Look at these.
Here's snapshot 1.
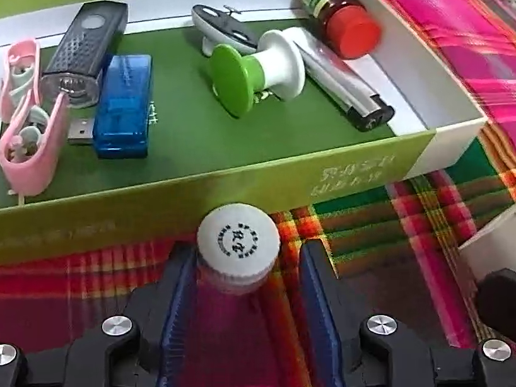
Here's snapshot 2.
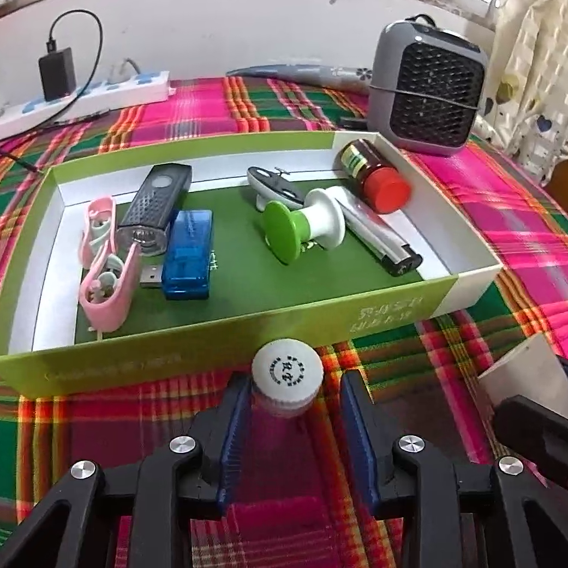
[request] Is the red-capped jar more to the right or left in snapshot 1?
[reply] right
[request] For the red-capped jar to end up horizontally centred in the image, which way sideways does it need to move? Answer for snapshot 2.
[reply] left
